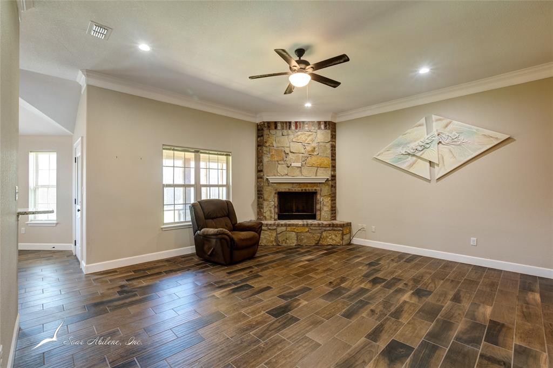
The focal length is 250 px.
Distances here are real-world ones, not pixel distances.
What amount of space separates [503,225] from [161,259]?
5525 mm

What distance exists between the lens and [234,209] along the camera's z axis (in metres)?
5.06

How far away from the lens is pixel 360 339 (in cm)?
210

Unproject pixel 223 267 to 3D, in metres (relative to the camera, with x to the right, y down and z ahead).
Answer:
(-0.83, 1.31, 3.91)

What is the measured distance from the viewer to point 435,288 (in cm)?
312

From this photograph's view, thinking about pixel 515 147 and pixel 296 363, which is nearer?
pixel 296 363

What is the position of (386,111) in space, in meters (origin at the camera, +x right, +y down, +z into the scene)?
(2.25, -1.49, 5.07)

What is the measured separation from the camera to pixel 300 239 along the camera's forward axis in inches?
213

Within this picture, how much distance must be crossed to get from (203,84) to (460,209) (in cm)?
477

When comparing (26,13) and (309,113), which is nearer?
(26,13)

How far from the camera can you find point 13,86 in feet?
6.03

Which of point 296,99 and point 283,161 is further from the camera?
point 283,161

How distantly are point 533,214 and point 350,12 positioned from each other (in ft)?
12.6

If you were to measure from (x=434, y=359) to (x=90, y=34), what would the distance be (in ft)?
14.7

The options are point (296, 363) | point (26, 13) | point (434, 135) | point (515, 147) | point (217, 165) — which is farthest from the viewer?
point (217, 165)

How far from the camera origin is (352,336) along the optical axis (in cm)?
214

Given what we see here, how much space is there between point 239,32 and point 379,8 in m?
1.41

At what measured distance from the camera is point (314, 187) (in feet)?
18.9

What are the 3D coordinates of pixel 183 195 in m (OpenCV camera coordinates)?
(-1.80, 0.22, 4.80)

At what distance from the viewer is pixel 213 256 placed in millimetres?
4047

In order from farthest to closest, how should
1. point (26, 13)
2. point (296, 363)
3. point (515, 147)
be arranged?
point (515, 147)
point (26, 13)
point (296, 363)

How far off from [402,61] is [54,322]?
16.0 feet

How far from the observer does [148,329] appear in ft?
7.31
